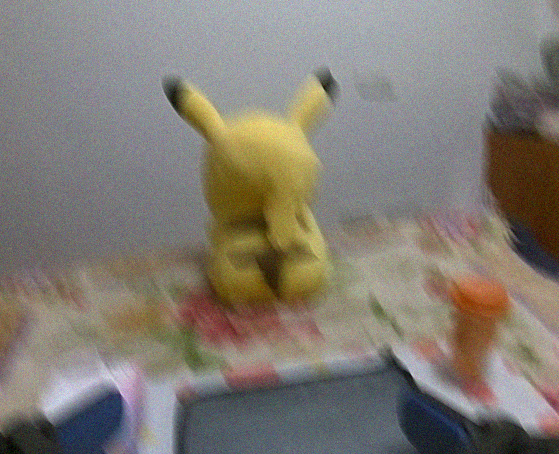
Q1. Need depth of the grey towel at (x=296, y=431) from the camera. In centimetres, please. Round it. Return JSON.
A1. {"estimate_cm": 45}

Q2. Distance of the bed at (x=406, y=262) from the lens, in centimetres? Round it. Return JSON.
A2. {"estimate_cm": 99}

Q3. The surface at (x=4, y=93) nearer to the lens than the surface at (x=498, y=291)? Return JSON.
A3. {"estimate": false}

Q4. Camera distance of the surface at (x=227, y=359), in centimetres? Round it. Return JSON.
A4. {"estimate_cm": 67}

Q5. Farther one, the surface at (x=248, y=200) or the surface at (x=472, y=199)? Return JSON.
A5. {"estimate": "surface at (x=472, y=199)"}

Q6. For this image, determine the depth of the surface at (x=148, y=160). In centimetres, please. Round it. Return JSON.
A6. {"estimate_cm": 172}

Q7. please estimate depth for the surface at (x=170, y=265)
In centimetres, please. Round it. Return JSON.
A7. {"estimate_cm": 103}

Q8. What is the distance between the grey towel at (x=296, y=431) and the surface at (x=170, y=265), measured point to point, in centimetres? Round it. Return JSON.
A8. {"estimate_cm": 66}

